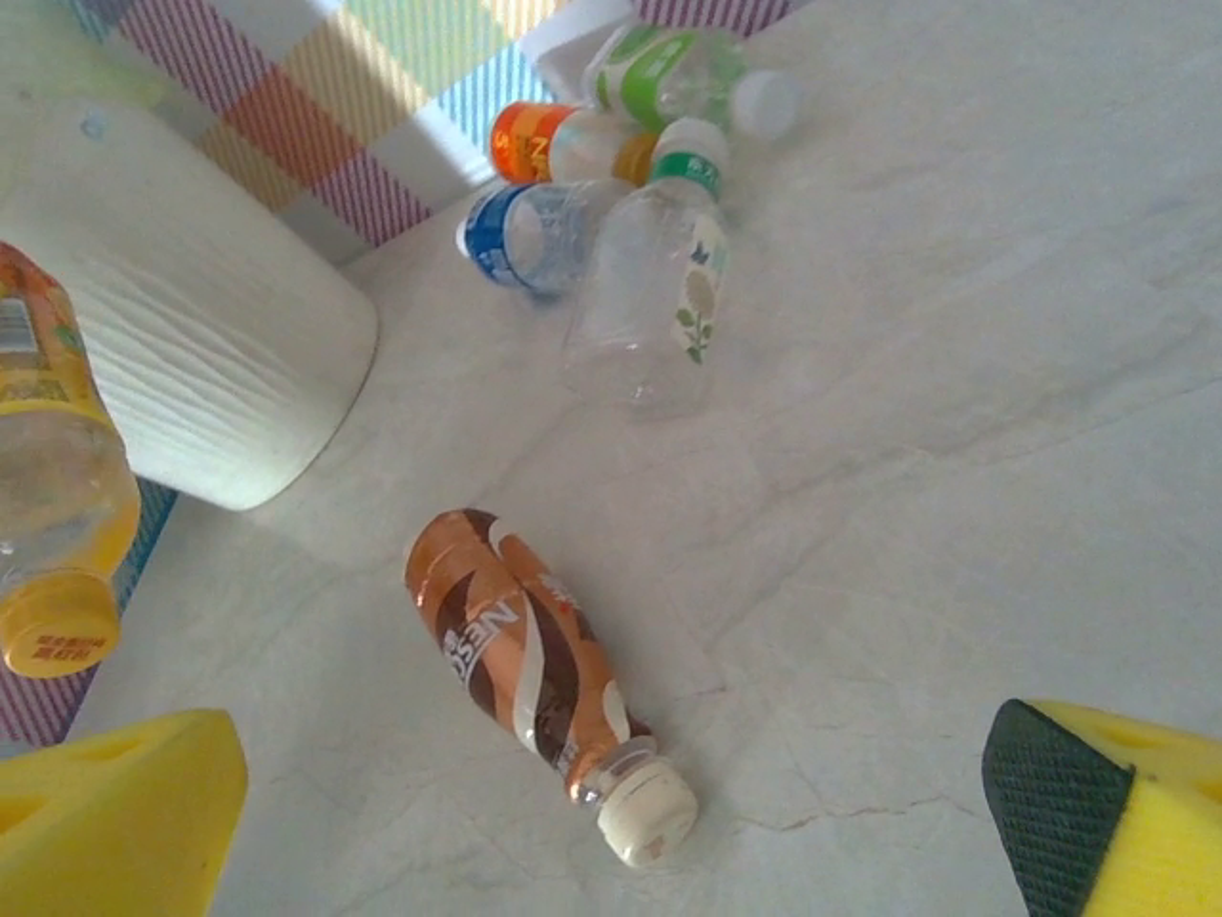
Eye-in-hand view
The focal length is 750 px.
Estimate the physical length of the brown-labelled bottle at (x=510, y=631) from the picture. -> 0.164 m.
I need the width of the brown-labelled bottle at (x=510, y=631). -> 0.047 m.
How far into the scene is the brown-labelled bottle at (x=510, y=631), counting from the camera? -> 0.286 m.
